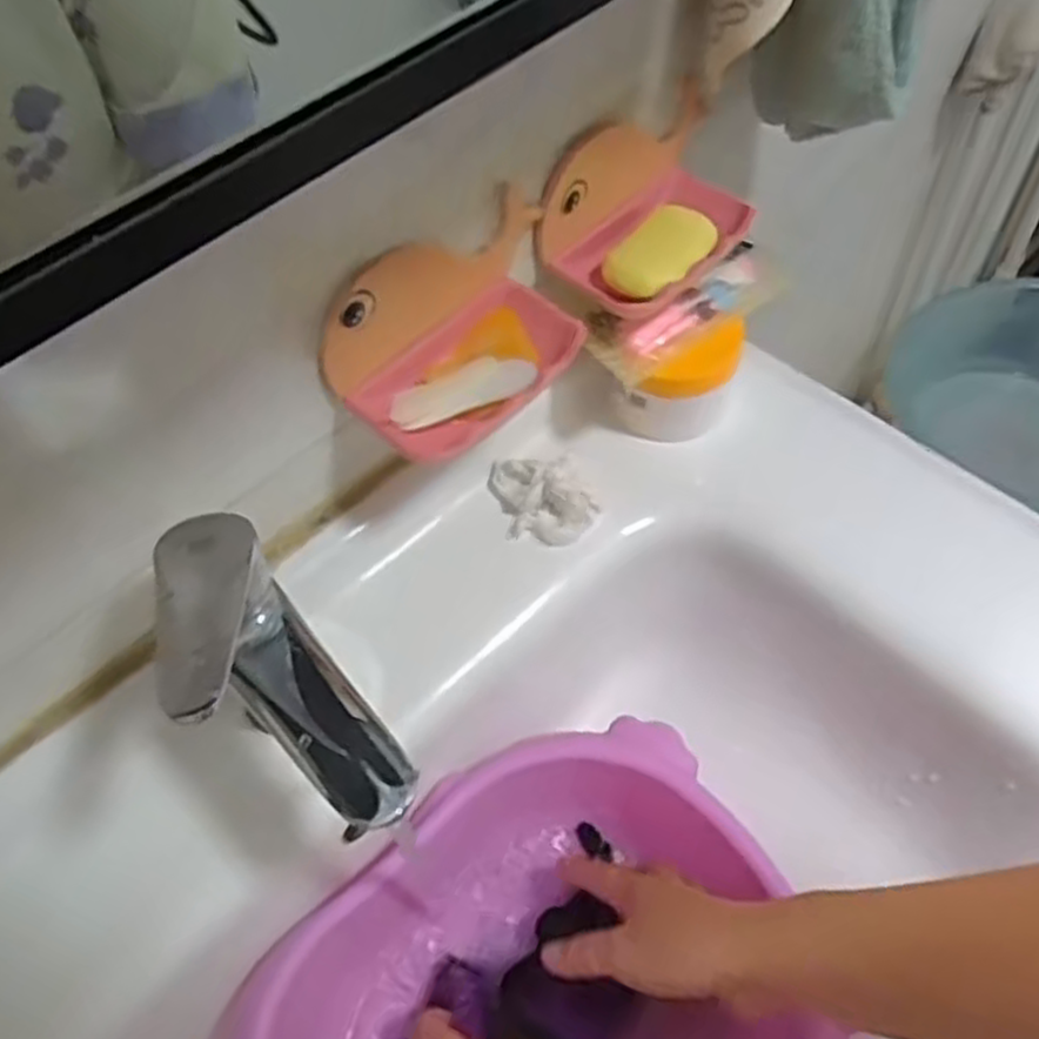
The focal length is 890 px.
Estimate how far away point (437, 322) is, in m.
0.445
